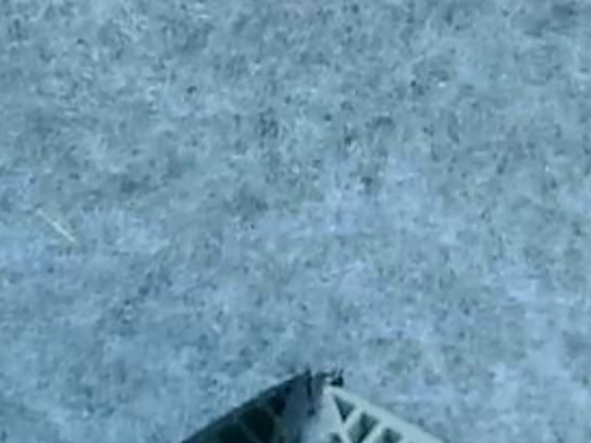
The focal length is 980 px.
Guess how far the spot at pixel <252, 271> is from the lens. 133 mm
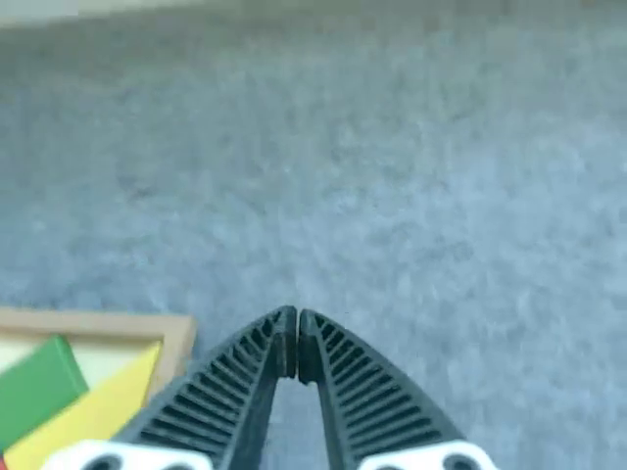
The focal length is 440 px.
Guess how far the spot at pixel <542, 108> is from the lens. 261 mm
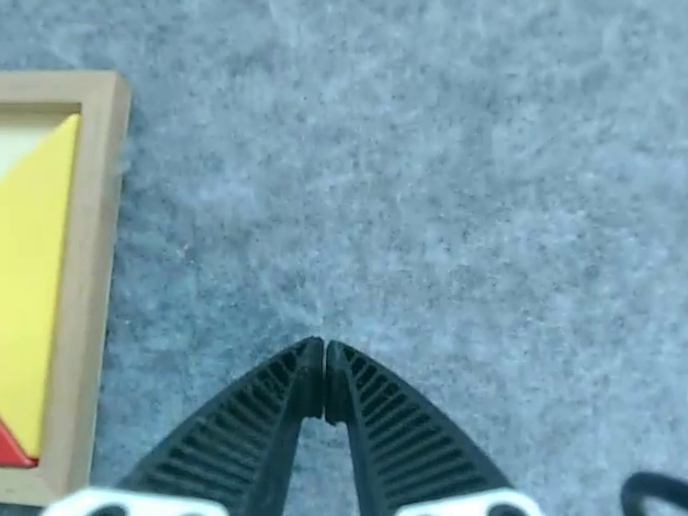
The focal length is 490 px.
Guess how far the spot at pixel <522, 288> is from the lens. 134 mm
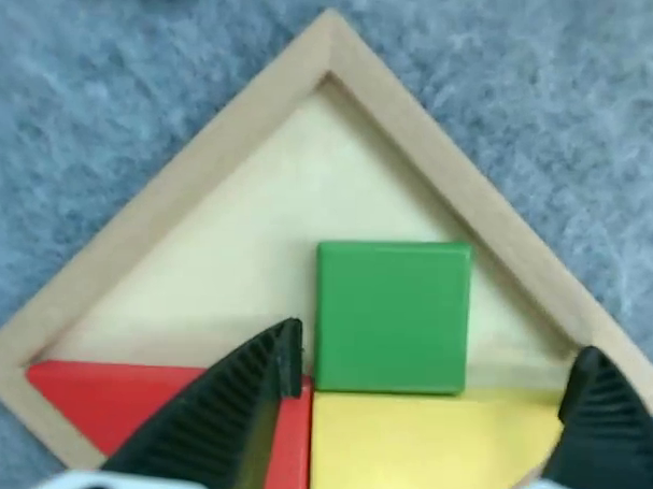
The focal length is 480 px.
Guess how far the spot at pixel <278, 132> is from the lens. 114 mm
